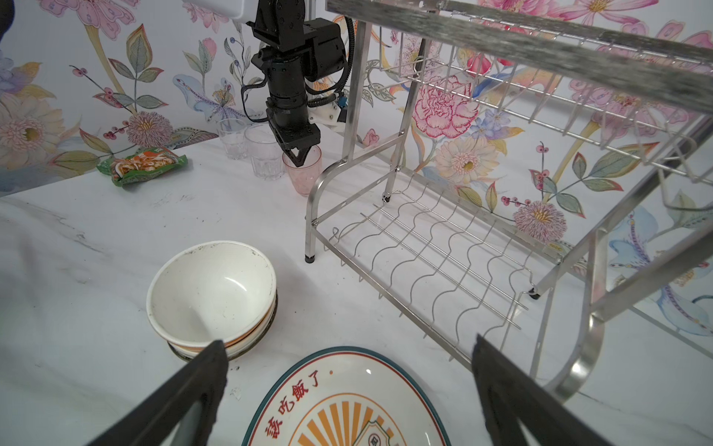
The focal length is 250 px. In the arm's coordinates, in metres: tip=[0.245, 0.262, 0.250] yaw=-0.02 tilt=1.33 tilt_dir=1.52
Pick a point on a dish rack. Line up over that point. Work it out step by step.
Dish rack: at (424, 231)
Spot straight below the gripper: below the image
Offset right in the image ≈ 0.194 m
Offset up in the image ≈ 0.316 m
Image right, in the arm's axes = (cos(yaw), sin(yaw)) = (cos(-0.02), sin(-0.02)) = (1.000, -0.020)
Image up, in the arm's axes = (-sin(yaw), cos(yaw)) = (0.020, 1.000)
Move = offset right × image right + offset up × image up = 0.194 × (1.000, -0.020) + 0.316 × (0.020, 1.000) = (0.200, 0.312) m
New position = tip + move = (0.245, 0.262) + (0.200, 0.312) = (0.445, 0.574) m
Length of the move = √(0.200² + 0.312²) = 0.371 m
Lined up to begin with (within 0.02 m)? 0.371 ≥ 0.02, so no
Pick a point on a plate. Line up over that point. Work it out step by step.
Plate: at (347, 409)
Spot straight below the gripper: below the image
Offset right in the image ≈ 0.033 m
Offset up in the image ≈ 0.037 m
Image right, in the arm's axes = (cos(yaw), sin(yaw)) = (cos(-0.02), sin(-0.02)) = (1.000, -0.020)
Image up, in the arm's axes = (-sin(yaw), cos(yaw)) = (0.020, 1.000)
Move = offset right × image right + offset up × image up = 0.033 × (1.000, -0.020) + 0.037 × (0.020, 1.000) = (0.034, 0.036) m
New position = tip + move = (0.245, 0.262) + (0.034, 0.036) = (0.279, 0.298) m
Length of the move = √(0.034² + 0.036²) = 0.050 m
Lined up to begin with (within 0.02 m)? 0.050 ≥ 0.02, so no
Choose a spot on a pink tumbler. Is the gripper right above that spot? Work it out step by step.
Pink tumbler: at (305, 175)
Spot straight below the gripper: below the image
Offset right in the image ≈ -0.055 m
Offset up in the image ≈ 0.393 m
Image right, in the arm's axes = (cos(yaw), sin(yaw)) = (cos(-0.02), sin(-0.02)) = (1.000, -0.020)
Image up, in the arm's axes = (-sin(yaw), cos(yaw)) = (0.020, 1.000)
Move = offset right × image right + offset up × image up = -0.055 × (1.000, -0.020) + 0.393 × (0.020, 1.000) = (-0.047, 0.394) m
New position = tip + move = (0.245, 0.262) + (-0.047, 0.394) = (0.198, 0.656) m
Length of the move = √((-0.047)² + 0.394²) = 0.397 m
Lined up (within 0.02 m)? 0.397 ≥ 0.02, so no
